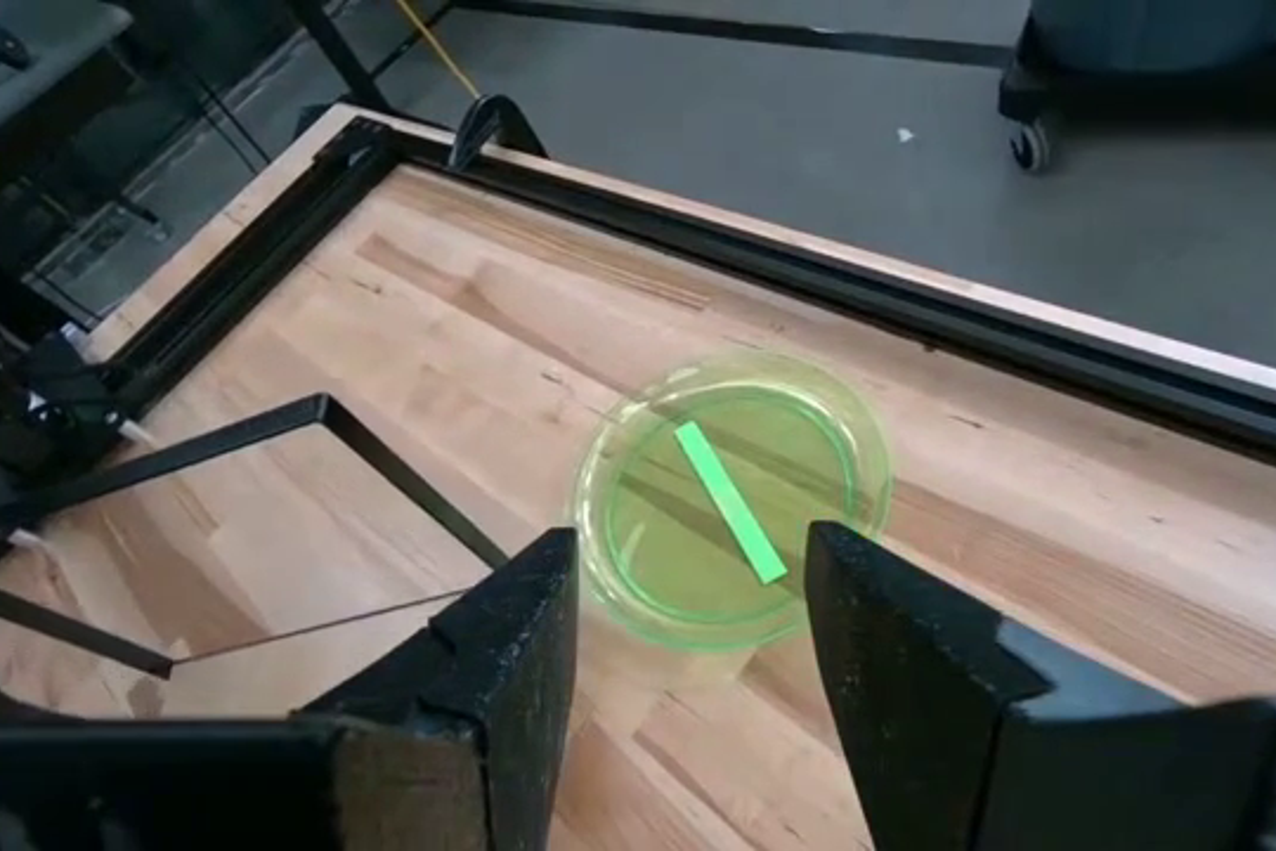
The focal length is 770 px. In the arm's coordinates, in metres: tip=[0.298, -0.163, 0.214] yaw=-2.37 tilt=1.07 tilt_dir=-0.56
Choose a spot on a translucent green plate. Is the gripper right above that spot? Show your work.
Translucent green plate: at (788, 426)
Spot straight below the gripper: (897, 837)
Gap right in the picture ≈ -0.015 m
Gap up in the picture ≈ 0.183 m
Picture right, in the arm's axes = (cos(yaw), sin(yaw)) = (cos(-2.37), sin(-2.37)) = (-0.717, -0.697)
Picture up, in the arm's axes = (-sin(yaw), cos(yaw)) = (0.697, -0.717)
Move = gap right × picture right + gap up × picture up = -0.015 × (-0.717, -0.697) + 0.183 × (0.697, -0.717) = (0.138, -0.121) m
Goal = tip + move = (0.298, -0.163) + (0.138, -0.121) = (0.436, -0.284) m
Length of the move = √(0.138² + (-0.121)²) = 0.184 m
Lined up (within 0.02 m)? 0.184 ≥ 0.02, so no
